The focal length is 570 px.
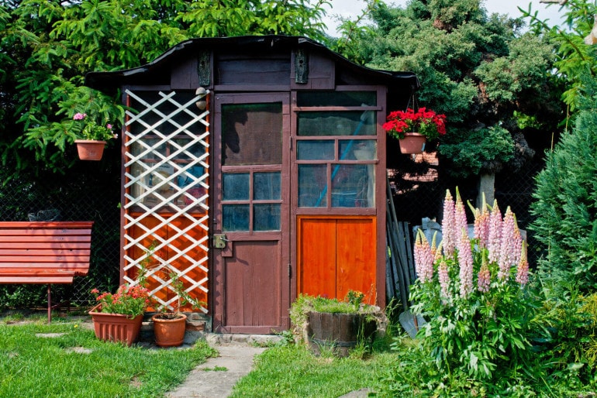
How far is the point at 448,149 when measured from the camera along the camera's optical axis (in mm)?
8133

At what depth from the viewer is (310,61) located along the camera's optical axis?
6.61 meters

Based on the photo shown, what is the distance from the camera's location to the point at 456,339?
3973mm

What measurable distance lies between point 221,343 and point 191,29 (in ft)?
15.1

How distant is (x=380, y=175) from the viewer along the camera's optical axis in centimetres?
655

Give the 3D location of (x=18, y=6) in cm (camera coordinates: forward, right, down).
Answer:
(809, -397, -273)

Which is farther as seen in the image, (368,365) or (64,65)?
(64,65)

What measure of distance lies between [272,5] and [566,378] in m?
7.12

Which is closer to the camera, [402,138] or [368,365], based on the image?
[368,365]

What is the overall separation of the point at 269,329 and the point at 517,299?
129 inches

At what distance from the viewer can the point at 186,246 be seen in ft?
22.1

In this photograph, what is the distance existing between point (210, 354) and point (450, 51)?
18.7 ft

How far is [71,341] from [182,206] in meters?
1.90

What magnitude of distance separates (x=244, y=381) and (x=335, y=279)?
199 cm

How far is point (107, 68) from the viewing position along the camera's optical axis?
7512 millimetres

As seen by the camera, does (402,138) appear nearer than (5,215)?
Yes

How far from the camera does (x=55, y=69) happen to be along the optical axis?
304 inches

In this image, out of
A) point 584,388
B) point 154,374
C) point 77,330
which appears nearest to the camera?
point 584,388

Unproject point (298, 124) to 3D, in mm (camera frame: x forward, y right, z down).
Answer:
(6680, 5, -876)

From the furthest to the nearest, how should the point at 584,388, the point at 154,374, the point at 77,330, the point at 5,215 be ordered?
the point at 5,215 > the point at 77,330 > the point at 154,374 > the point at 584,388

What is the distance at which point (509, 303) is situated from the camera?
4.00 metres

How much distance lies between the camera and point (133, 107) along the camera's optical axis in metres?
6.88

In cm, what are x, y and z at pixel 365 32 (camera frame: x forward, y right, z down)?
(966, 114, -282)
